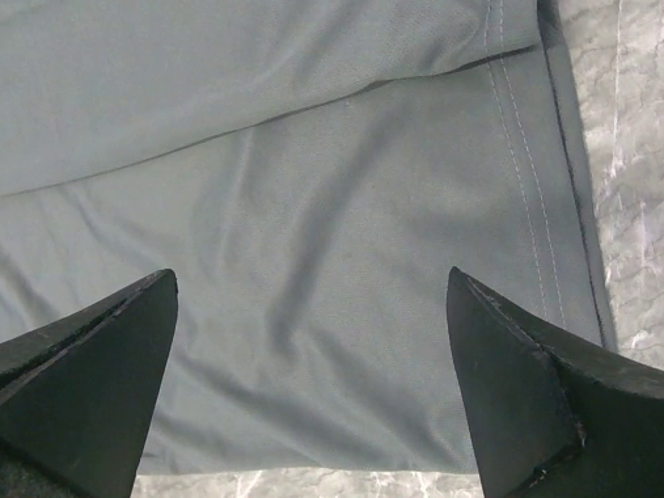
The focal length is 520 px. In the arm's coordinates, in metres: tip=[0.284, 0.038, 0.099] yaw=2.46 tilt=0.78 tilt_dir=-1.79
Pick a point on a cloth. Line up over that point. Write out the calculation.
Cloth: pixel (307, 110)
Going straight down, the gripper lands at: (399, 225)
Error right in the picture ≈ -0.045 m
Error up in the picture ≈ 0.050 m
Picture right, in the arm's axes = (cos(yaw), sin(yaw)) = (cos(2.46), sin(2.46)) = (-0.777, 0.630)
Picture up, in the arm's axes = (-sin(yaw), cos(yaw)) = (-0.630, -0.777)
Move = error right * picture right + error up * picture up = -0.045 * (-0.777, 0.630) + 0.050 * (-0.630, -0.777) = (0.003, -0.067) m
New position = tip + move = (0.284, 0.038) + (0.003, -0.067) = (0.287, -0.029) m
Length of the move = sqrt(0.003^2 + (-0.067)^2) = 0.067 m
Already lined up (within 0.02 m)? 0.067 >= 0.02, so no
